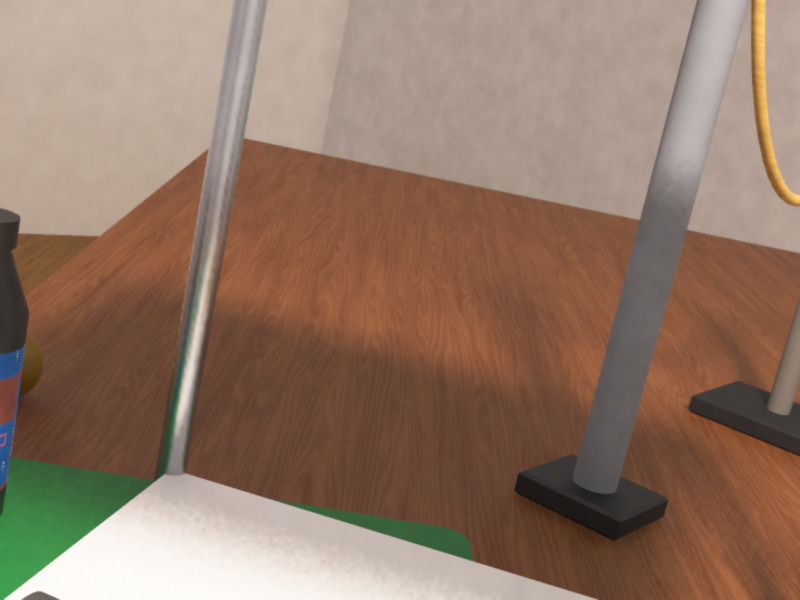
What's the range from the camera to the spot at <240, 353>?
Around 34.4 inches.
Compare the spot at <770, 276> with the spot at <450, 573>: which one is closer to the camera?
The spot at <450, 573>.
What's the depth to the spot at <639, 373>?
Around 27.6 inches.
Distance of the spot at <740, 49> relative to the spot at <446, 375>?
Around 91.8 inches.
